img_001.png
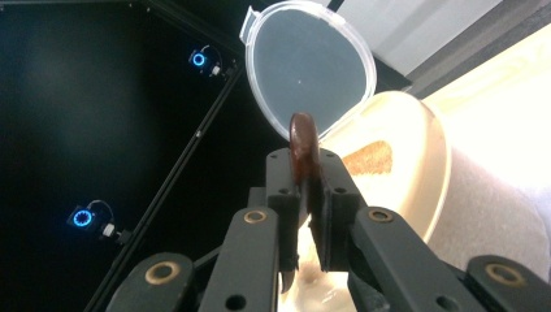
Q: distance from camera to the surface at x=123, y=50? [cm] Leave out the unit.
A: 132.5
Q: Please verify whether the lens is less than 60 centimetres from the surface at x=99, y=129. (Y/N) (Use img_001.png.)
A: N.
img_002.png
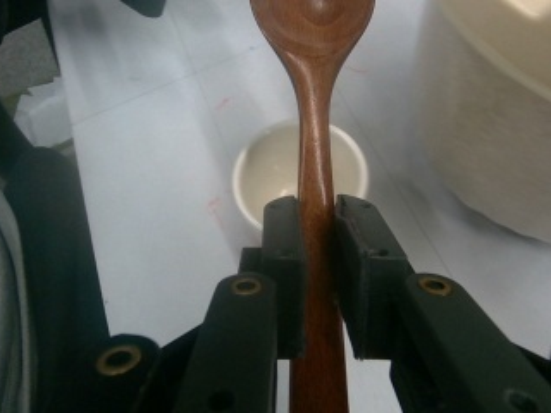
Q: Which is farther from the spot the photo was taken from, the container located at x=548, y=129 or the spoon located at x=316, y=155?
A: container
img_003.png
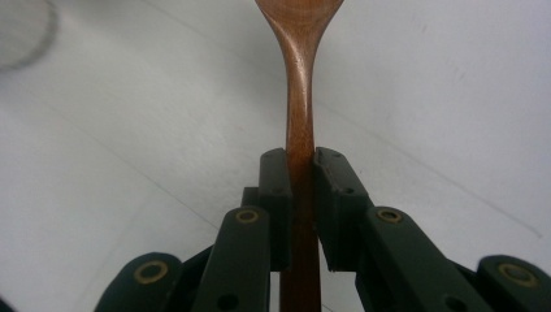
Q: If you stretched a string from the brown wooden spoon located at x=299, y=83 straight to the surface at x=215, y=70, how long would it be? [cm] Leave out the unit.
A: 8.9
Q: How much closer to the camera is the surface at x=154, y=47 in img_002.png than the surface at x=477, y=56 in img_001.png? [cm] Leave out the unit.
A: 111.7
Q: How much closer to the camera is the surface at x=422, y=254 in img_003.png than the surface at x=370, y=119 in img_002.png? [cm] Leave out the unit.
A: 20.3
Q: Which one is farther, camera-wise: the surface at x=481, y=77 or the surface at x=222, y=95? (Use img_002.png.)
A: surface at x=222, y=95
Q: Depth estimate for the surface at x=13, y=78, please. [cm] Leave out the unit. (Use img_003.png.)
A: 18.7
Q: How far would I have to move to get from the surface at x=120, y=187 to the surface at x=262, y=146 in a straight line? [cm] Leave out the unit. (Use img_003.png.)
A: 9.1
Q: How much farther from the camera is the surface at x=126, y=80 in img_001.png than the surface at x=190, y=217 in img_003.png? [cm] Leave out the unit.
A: 112.3
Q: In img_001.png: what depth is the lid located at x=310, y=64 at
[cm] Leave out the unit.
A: 25.7
